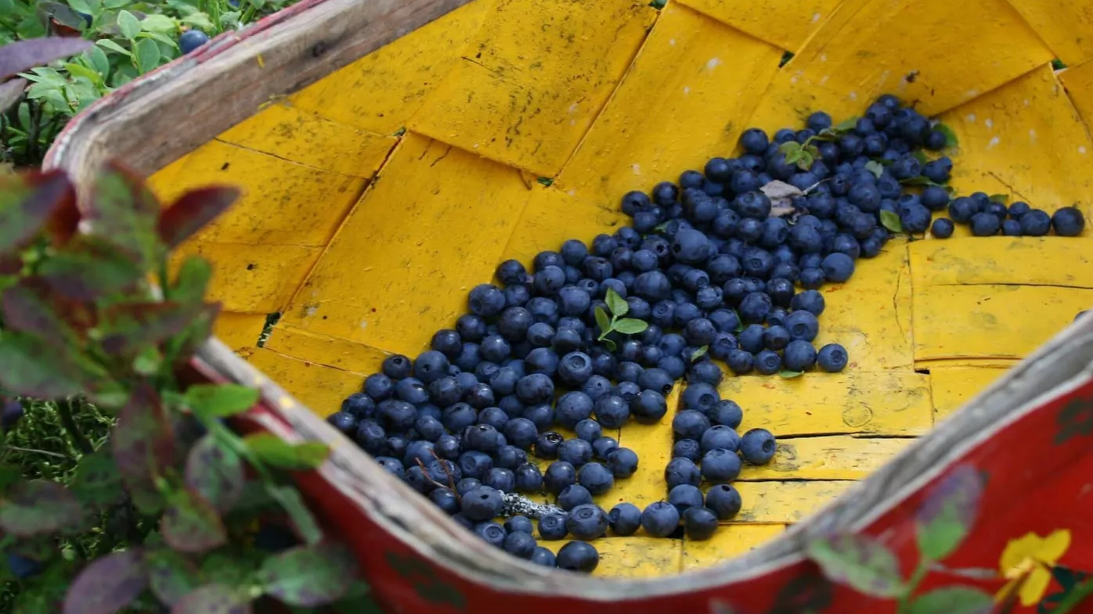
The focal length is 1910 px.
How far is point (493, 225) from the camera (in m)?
0.522
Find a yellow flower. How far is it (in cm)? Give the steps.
Position in the image: (1031, 564)
Endpoints: (1001, 599), (1059, 529)
Size in pixels = sqrt((1059 - 1001)^2 + (599 - 529)^2) = 91 px
Actual size: about 1.6 cm
Depth = focal length * actual size / size in pixels = 1910 * 1.6 / 91 = 33.6 cm
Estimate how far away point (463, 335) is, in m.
0.513
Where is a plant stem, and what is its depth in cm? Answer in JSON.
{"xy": [900, 606], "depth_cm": 30.6}
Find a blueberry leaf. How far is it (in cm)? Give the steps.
Position in the image: (859, 564)
Endpoints: (809, 543), (903, 585)
Size in pixels = sqrt((903 - 809)^2 + (585 - 543)^2) = 103 px
Actual size: about 1.6 cm
Depth = focal length * actual size / size in pixels = 1910 * 1.6 / 103 = 29.7 cm
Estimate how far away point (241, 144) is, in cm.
44.2
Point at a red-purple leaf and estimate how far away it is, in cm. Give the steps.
Position in the image: (147, 324)
Endpoints: (101, 337), (214, 307)
Size in pixels = sqrt((214 - 101)^2 + (337 - 307)^2) = 117 px
Actual size: about 1.9 cm
Depth = focal length * actual size / size in pixels = 1910 * 1.9 / 117 = 31.0 cm
